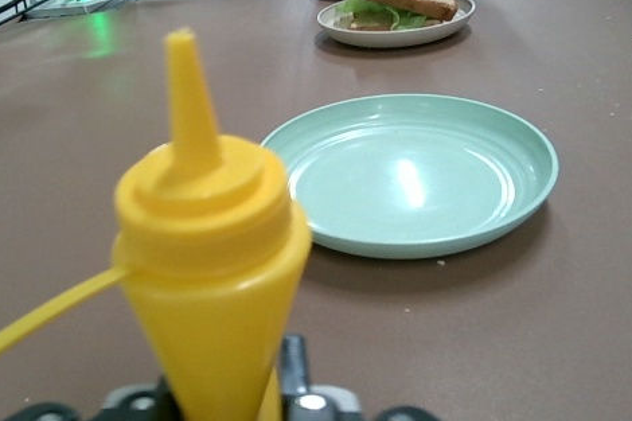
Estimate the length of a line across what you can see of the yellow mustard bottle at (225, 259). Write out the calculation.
Real span ≈ 3.6 cm
Edges: (131, 300), (307, 225)
Apparent span = √((307 - 131)² + (300 - 225)²) = 191 px
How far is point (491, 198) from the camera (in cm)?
32.6
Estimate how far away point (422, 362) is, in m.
0.24
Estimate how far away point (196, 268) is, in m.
0.09
